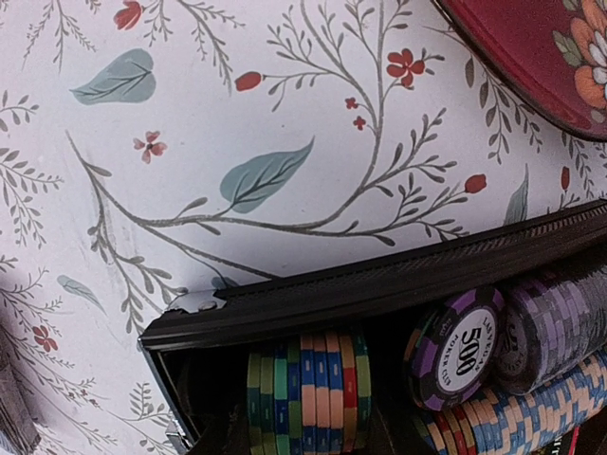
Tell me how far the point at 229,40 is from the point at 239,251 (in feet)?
0.225

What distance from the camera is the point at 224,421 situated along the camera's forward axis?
0.067m

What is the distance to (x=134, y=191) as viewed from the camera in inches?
3.81

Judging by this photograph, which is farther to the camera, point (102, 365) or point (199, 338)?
point (102, 365)

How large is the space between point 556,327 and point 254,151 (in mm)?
106

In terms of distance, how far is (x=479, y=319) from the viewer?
0.080 meters

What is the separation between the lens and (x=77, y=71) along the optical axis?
8.6 cm

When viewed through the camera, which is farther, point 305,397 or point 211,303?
point 211,303

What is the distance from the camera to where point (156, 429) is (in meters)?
0.118

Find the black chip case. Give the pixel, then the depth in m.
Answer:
(379, 285), 0.082 m

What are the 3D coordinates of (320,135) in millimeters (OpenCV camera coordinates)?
(5, -28, 97)

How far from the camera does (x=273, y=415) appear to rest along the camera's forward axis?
0.068 m

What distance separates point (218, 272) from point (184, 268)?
0.012 m

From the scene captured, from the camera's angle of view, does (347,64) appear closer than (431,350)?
No

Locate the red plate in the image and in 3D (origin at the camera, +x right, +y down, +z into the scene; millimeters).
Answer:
[531, 48], at (83, -64, 85)

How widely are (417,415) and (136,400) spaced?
115 mm

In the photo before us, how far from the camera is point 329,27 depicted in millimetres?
90

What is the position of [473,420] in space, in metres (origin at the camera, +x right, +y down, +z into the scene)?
(0.057, 0.066, 0.085)

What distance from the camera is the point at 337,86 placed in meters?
0.094
